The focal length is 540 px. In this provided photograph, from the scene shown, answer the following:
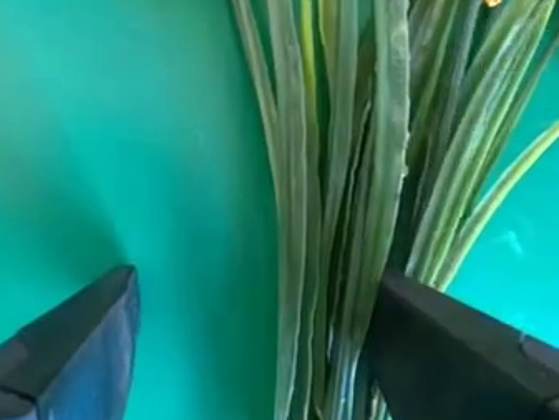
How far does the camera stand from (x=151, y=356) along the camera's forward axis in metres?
0.109

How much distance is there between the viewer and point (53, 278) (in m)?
0.104

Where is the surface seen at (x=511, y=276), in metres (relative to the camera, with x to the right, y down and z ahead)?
(0.051, 0.015, 0.130)

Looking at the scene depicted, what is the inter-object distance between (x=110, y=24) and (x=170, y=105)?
2.1cm

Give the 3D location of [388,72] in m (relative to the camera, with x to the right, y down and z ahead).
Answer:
(0.019, -0.025, 0.101)

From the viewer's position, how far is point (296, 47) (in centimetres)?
10.5

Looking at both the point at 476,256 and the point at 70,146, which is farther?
the point at 476,256

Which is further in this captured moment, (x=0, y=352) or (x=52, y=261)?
(x=52, y=261)

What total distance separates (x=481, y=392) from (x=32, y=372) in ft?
0.186

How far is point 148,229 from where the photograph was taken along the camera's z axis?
10.9cm

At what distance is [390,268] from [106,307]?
5.6 cm

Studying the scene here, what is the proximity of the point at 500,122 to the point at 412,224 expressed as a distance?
2.8cm

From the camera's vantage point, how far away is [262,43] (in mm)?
109

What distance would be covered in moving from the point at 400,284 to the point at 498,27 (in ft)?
0.176

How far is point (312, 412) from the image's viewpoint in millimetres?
113

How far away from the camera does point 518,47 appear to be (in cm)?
11.3

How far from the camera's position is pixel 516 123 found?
121 mm

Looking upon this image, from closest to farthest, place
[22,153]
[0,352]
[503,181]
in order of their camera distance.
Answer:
[0,352], [22,153], [503,181]

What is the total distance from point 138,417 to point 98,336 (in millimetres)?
42

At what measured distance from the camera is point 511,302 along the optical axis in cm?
13.0

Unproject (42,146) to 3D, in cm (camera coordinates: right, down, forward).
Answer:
(-4.9, -1.3, 10.3)

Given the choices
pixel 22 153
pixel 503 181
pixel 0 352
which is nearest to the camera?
pixel 0 352

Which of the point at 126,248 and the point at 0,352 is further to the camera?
the point at 126,248
